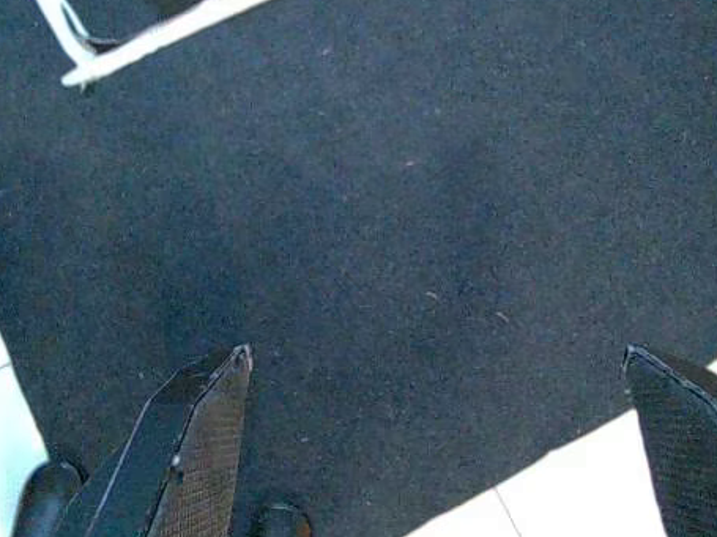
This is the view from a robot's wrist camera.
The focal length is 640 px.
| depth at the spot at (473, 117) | 750 mm |
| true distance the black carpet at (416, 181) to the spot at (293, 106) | 170 mm |
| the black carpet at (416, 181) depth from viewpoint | 734 mm |
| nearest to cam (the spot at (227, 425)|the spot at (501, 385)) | the spot at (227, 425) |
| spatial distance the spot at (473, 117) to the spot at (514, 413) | 341 mm |
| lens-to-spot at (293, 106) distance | 759 mm |
